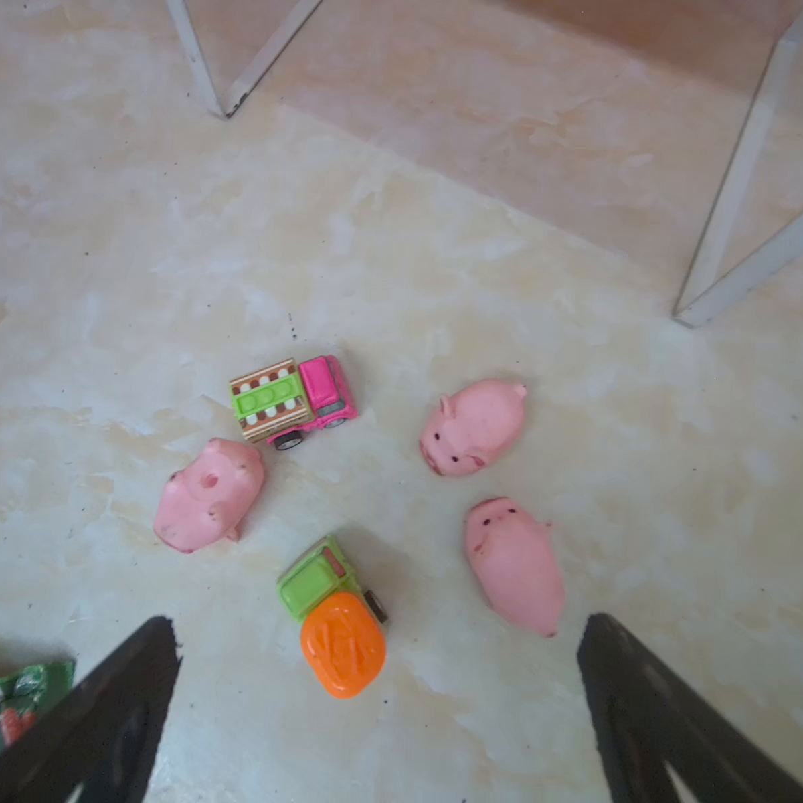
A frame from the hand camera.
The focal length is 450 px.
Which way would a fan aimed from the pink truck at the soft pink pig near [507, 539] push the air, left or right as seen by the camera?
Right
When packing items in order from the camera's right side to its left side, would the gripper be packed before the soft pink pig?
No
If a horizontal line sweeps down the photo from its top edge, which would it touch first, the pink truck or the soft pink pig?
The pink truck
